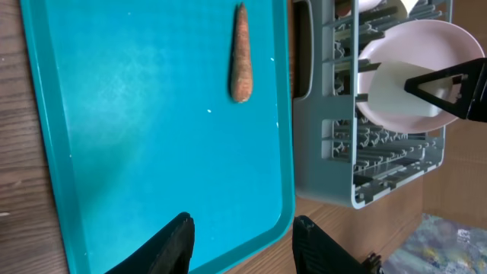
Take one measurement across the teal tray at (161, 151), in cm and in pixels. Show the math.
True size: about 30.2 cm
Edge pixels: (44, 139), (290, 129)
Size in pixels = sqrt((290 - 44)^2 + (139 - 129)^2) = 246 px
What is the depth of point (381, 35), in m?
0.407
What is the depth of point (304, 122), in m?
0.398
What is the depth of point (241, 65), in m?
0.308
